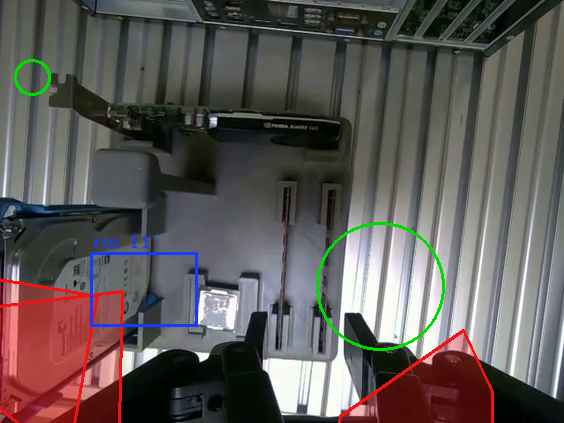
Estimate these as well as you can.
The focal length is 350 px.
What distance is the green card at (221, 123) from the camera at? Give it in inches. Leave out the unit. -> 9.2
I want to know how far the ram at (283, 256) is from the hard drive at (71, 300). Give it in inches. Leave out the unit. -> 6.3
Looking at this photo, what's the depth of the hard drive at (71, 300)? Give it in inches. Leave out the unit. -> 8.2
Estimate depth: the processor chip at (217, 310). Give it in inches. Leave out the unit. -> 11.8
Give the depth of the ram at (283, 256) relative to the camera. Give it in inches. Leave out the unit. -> 11.9
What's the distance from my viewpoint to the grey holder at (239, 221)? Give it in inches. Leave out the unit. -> 12.0
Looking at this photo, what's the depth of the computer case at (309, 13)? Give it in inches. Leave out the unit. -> 10.3
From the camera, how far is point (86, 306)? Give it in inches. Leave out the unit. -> 8.7
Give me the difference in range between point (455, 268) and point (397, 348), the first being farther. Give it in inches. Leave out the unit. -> 7.8
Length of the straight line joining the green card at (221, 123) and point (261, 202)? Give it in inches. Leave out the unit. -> 3.5
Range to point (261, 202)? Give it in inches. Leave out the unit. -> 11.9
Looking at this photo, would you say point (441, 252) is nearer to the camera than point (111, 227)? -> no
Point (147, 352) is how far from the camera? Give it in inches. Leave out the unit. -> 12.5
